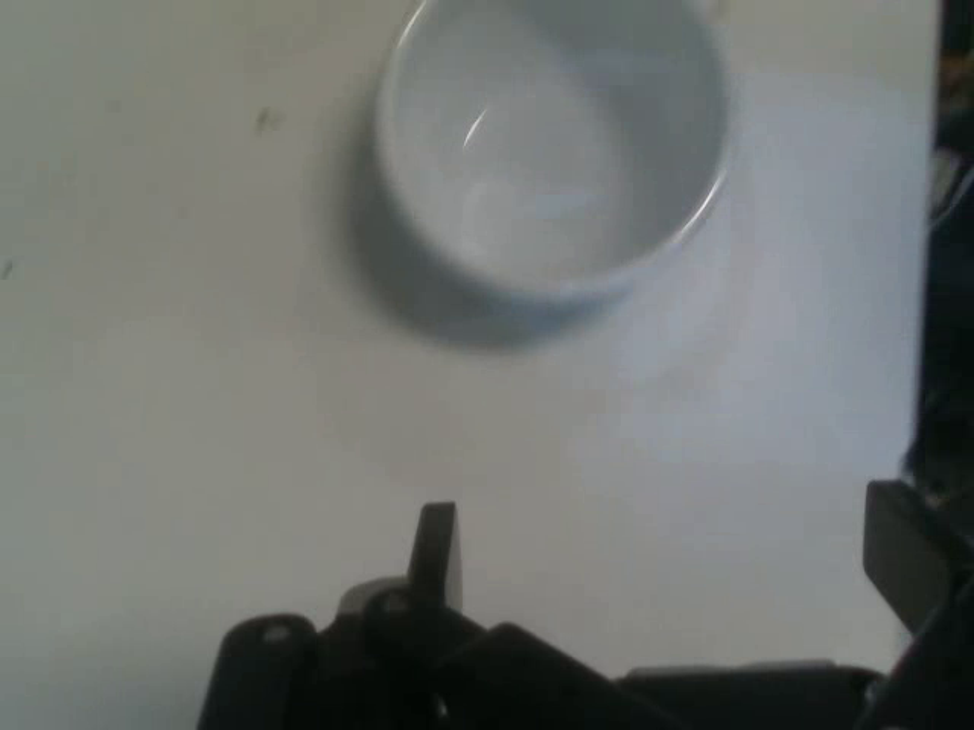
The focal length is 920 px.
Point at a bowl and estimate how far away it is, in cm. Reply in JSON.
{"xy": [553, 133], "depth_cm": 43.3}
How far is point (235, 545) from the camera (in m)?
0.419
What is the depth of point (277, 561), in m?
0.419
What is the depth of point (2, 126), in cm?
43.3
